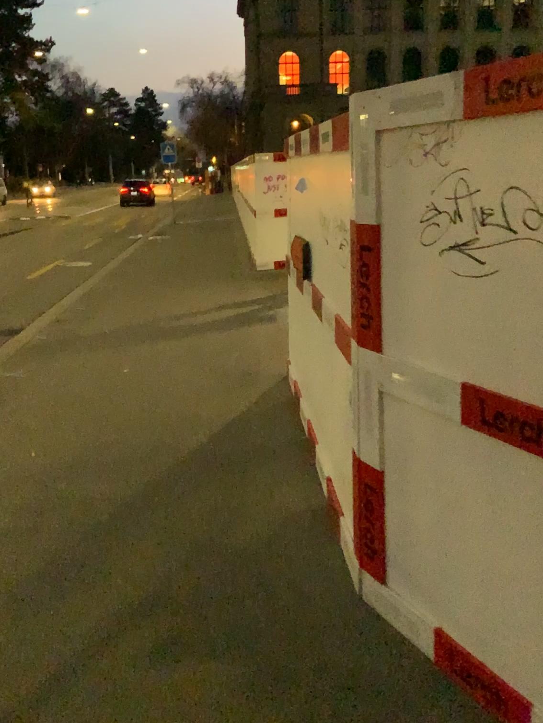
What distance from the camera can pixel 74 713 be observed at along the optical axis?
2.75 metres

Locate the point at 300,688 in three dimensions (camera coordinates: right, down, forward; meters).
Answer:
(0.10, 1.18, 2.83)

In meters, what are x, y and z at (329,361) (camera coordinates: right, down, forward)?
(0.31, 0.00, 4.08)

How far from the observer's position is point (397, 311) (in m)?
2.87

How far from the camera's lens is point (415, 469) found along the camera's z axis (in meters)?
2.93

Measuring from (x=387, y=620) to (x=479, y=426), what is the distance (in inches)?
44.6

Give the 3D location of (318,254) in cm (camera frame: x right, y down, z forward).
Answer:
(25, -57, 401)

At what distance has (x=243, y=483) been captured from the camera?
15.2 ft

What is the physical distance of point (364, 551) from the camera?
10.7ft

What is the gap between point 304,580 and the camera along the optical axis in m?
3.55

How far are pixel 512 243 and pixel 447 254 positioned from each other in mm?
315

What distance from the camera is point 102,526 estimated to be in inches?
162

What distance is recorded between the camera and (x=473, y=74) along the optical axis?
90.5 inches

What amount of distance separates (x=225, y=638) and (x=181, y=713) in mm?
451

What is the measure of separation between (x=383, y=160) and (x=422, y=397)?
0.89 m

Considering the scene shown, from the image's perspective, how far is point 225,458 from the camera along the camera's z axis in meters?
5.03

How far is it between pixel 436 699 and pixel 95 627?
1401 mm
